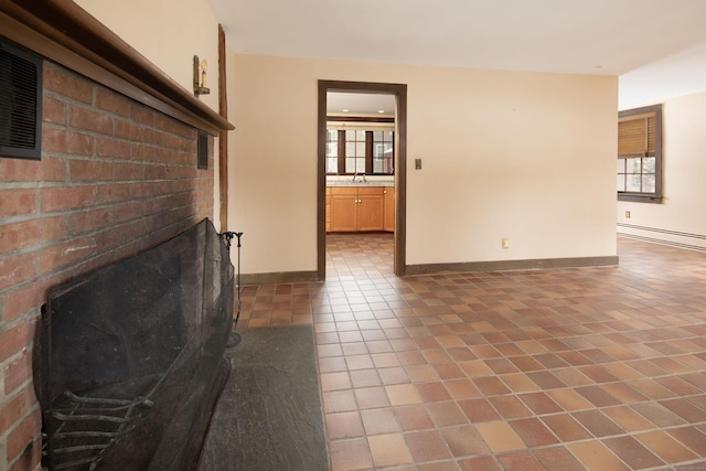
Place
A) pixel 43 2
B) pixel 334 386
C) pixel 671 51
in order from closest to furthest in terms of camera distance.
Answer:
pixel 43 2 < pixel 334 386 < pixel 671 51

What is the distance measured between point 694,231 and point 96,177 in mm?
7379

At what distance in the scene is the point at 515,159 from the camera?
4598 millimetres

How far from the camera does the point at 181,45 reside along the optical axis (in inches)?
86.2

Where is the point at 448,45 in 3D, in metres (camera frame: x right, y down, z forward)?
(0.87, -1.73, 3.74)

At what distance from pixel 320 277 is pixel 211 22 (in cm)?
242

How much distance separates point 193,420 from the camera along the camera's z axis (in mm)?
1411

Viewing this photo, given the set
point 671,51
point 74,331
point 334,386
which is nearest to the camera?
point 74,331

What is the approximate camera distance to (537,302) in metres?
3.42

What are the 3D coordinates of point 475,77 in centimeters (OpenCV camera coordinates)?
(133, -171, 443)

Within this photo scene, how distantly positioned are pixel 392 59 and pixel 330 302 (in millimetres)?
2491

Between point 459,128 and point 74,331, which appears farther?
point 459,128

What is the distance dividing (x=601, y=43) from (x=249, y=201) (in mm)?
3562

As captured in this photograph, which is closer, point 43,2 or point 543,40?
point 43,2

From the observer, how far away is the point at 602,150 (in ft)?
15.6

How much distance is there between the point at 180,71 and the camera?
218cm

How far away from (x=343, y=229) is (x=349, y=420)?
5925 mm

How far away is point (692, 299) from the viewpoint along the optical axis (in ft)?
11.5

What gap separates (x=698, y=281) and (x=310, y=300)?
3869 mm

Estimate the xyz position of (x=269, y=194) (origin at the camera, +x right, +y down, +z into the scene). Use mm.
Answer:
(-828, -406, 4062)

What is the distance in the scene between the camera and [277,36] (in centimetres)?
350

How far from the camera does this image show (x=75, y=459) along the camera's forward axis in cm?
86

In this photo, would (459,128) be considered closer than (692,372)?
No
